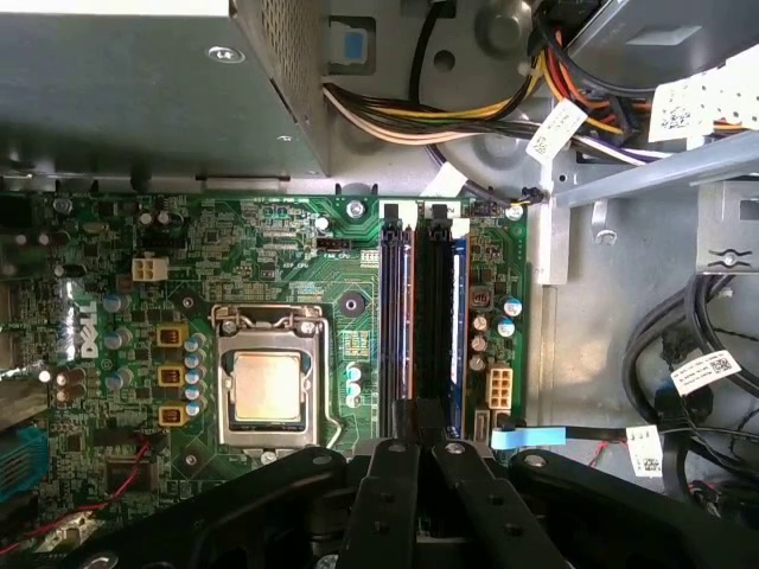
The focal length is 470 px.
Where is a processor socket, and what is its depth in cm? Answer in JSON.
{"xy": [265, 396], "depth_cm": 21.3}
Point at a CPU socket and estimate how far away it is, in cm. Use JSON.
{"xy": [273, 346], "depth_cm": 21.1}
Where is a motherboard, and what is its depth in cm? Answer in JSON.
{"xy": [193, 338], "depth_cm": 20.9}
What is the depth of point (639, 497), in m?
0.093
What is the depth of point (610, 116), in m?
0.197
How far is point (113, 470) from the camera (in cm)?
21.9
